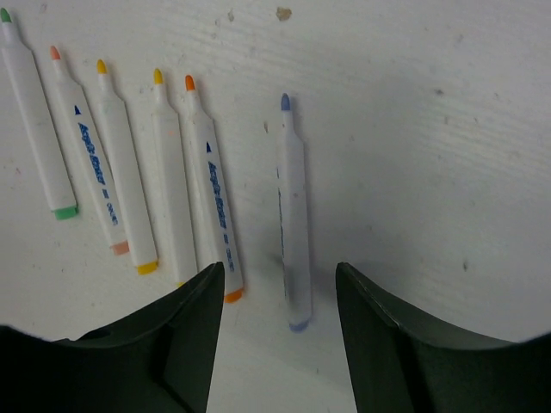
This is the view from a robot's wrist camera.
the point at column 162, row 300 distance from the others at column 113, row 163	10 cm
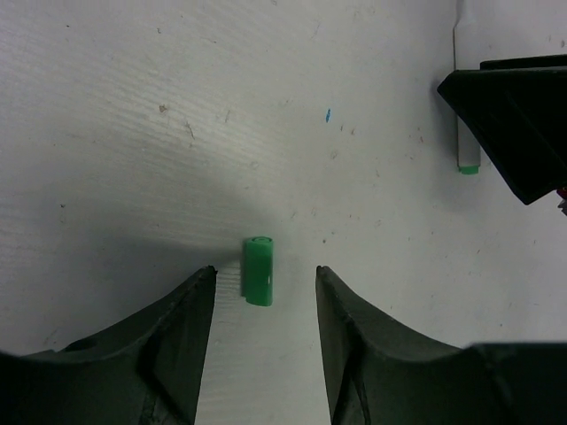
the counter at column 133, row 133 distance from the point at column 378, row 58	13 cm
